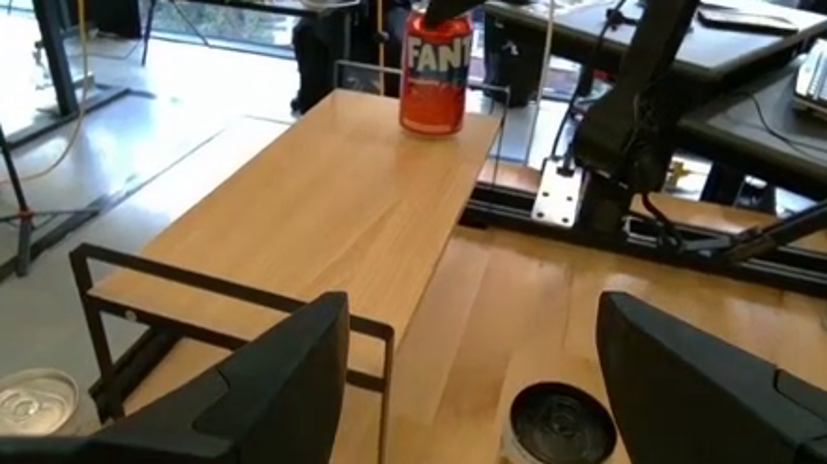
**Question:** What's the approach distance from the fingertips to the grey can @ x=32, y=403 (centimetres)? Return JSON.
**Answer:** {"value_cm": 17.7}

